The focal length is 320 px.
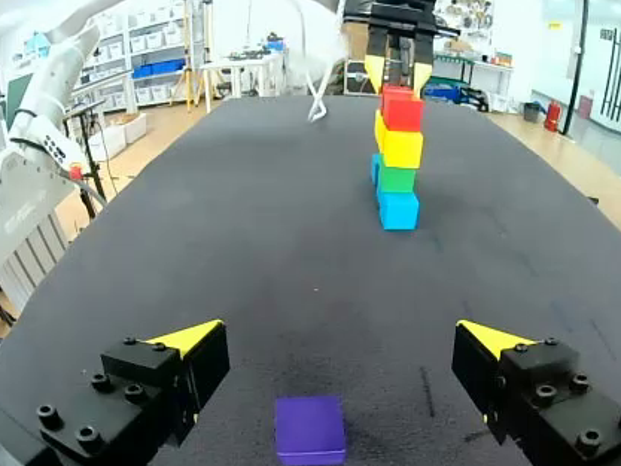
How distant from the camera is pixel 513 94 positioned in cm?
379.3

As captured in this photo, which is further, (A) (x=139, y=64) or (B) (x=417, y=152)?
(A) (x=139, y=64)

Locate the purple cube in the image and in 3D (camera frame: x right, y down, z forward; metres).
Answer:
(310, 429), at (-0.003, 0.087, 0.120)

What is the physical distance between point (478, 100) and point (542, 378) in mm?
4816

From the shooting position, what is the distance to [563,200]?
1.099 ft

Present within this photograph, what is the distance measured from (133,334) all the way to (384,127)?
27.6cm

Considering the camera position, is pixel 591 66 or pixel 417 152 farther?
pixel 591 66

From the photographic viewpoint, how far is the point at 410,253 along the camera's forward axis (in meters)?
0.26

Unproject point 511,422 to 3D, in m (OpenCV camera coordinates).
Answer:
(0.049, 0.051, 0.058)

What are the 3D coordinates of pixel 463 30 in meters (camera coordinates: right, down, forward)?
(2.127, -2.931, 3.443)

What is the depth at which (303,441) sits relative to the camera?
0.12 metres

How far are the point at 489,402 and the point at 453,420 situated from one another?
9.3 centimetres

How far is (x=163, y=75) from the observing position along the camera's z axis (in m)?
3.81

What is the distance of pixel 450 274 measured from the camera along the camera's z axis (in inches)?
9.41

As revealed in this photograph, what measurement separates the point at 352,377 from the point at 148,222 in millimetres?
261

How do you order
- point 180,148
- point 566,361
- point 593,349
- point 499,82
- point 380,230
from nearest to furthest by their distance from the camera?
1. point 566,361
2. point 593,349
3. point 380,230
4. point 180,148
5. point 499,82

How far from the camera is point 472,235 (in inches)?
11.00

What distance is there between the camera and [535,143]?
2.77m
